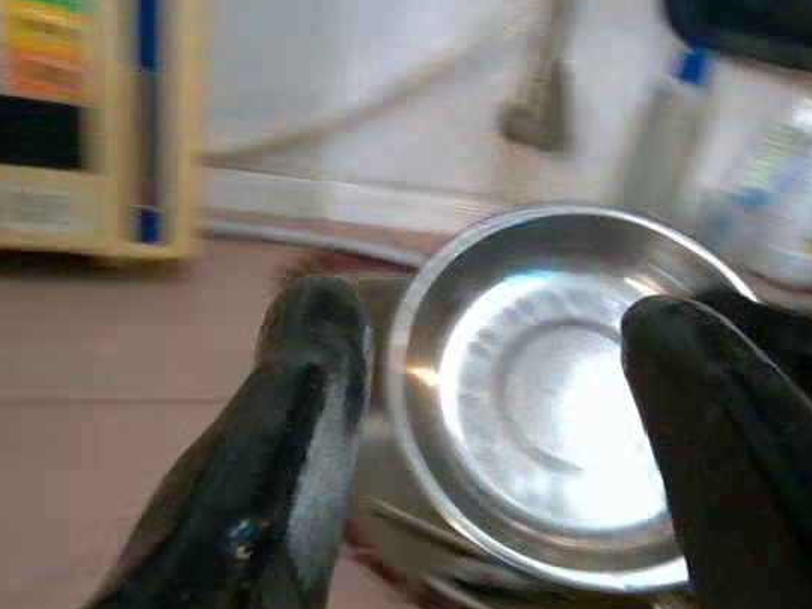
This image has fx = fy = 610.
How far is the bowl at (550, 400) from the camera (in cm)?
23.6
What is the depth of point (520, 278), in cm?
25.8
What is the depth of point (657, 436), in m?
0.090
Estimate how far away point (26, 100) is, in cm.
26.7
